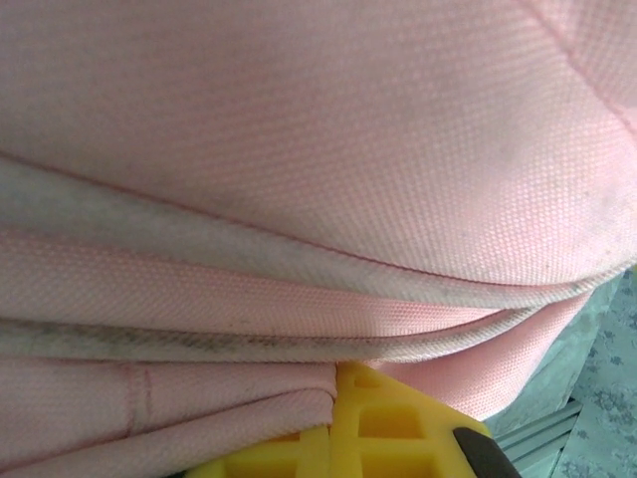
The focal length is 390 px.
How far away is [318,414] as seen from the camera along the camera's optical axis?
0.204ft

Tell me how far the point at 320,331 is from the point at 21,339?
47 millimetres

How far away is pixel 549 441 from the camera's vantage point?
507 mm

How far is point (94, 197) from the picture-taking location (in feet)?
0.167

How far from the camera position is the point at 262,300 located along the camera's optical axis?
6.7 cm

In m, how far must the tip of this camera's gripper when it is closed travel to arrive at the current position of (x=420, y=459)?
0.037

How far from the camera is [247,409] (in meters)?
0.060

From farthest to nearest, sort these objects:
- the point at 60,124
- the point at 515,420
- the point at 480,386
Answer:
the point at 515,420 → the point at 480,386 → the point at 60,124

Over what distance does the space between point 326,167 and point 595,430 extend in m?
0.654

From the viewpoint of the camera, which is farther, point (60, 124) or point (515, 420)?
point (515, 420)

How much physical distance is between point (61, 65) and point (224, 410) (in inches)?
2.07

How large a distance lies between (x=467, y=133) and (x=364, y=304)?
0.036 meters

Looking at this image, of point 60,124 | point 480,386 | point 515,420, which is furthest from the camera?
point 515,420

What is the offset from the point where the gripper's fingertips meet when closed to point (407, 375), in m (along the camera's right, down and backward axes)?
(0.020, -0.001, -0.005)

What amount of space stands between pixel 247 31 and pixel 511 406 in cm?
44.1

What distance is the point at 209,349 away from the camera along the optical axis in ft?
0.209

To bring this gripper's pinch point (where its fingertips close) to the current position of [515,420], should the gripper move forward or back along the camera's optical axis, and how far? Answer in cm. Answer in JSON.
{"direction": "forward", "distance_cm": 31.6}

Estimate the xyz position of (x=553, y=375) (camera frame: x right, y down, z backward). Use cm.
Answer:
(25.7, 15.2, -43.1)

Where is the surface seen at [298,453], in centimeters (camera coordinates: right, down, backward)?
(-0.4, 3.2, -5.7)

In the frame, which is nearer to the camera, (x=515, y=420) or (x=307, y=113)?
(x=307, y=113)

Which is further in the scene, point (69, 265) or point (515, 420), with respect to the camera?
point (515, 420)

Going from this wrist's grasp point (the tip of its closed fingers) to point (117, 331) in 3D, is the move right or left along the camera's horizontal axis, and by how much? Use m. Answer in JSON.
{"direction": "left", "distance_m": 0.032}

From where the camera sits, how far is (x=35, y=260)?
0.051 m

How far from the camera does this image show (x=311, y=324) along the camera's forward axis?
0.243 feet

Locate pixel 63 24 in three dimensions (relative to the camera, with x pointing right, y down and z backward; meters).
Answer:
(-0.031, -0.026, -0.046)

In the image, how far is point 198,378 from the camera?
6.2 centimetres
